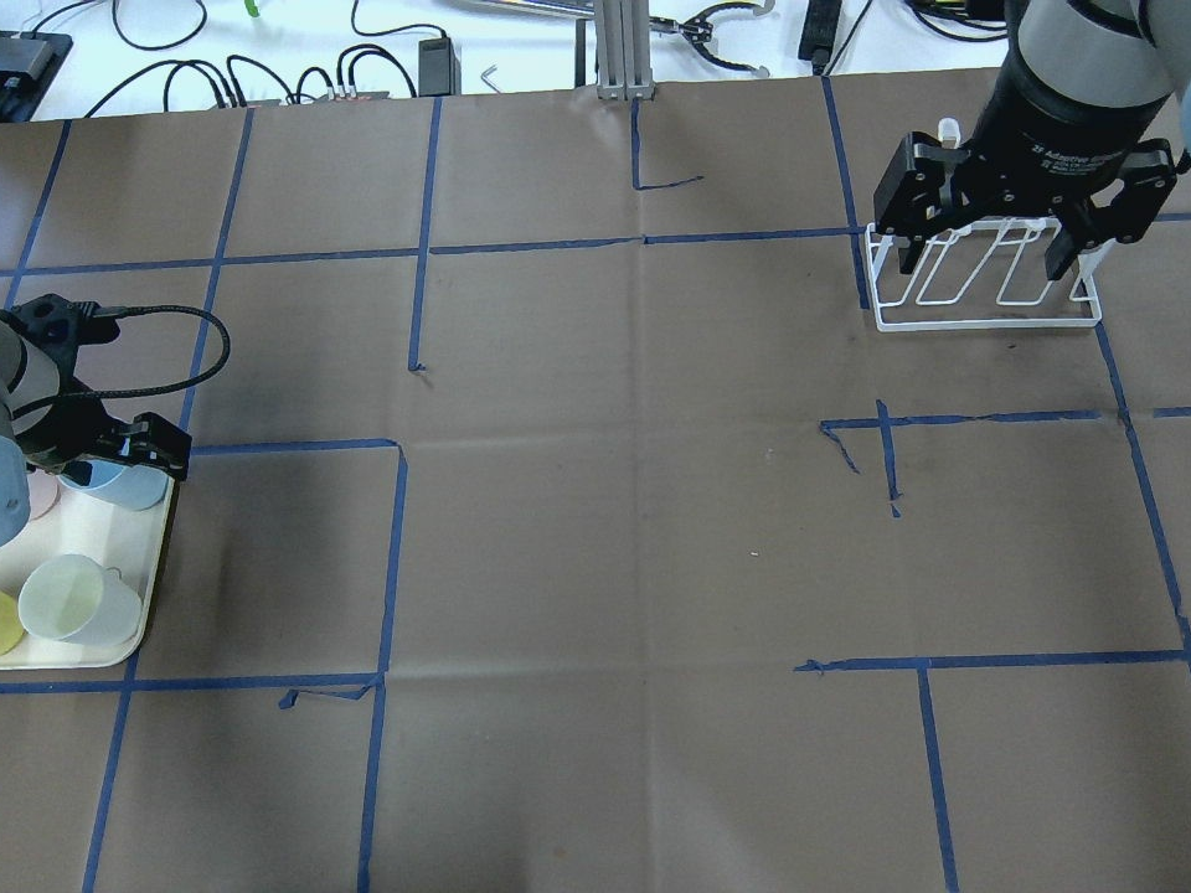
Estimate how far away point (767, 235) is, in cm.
98.1
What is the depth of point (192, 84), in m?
1.233
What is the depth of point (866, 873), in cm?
71.2
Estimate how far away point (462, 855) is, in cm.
73.1
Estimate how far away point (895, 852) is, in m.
0.716
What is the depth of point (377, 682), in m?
0.796
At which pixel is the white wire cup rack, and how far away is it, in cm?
(985, 275), 93.5 cm
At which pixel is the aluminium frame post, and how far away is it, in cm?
(623, 70), 102.9 cm
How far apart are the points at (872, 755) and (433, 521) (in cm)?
46.0
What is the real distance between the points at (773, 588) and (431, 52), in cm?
89.8
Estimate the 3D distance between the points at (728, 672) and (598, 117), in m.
0.678
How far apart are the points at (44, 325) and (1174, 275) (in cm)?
107.6
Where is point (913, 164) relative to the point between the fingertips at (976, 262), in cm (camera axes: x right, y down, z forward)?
-7.1, -3.4, -9.0
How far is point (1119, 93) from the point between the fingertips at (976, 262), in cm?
18.7
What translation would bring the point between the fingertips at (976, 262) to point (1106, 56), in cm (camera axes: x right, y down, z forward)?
-2.7, -4.4, -19.8
